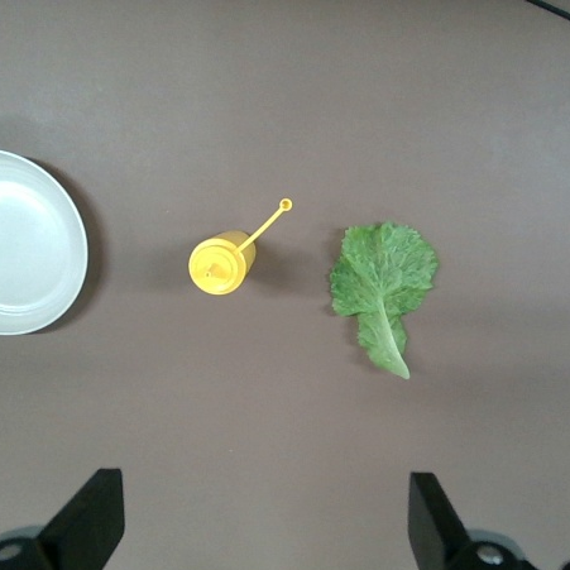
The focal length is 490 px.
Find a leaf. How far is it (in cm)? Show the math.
Pixel: (382, 274)
Opposite edges: (363, 347), (396, 225)
Size in the image = sqrt((396 - 363)^2 + (347 - 225)^2) = 126 px
Actual size ≈ 13.9 cm
Distance = focal length * actual size / size in the image = 490 * 13.9 / 126 = 54.1 cm
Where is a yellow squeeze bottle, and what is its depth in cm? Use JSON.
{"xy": [221, 259], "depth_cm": 39.6}
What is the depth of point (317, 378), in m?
0.579
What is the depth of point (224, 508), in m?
0.614
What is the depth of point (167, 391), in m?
0.580
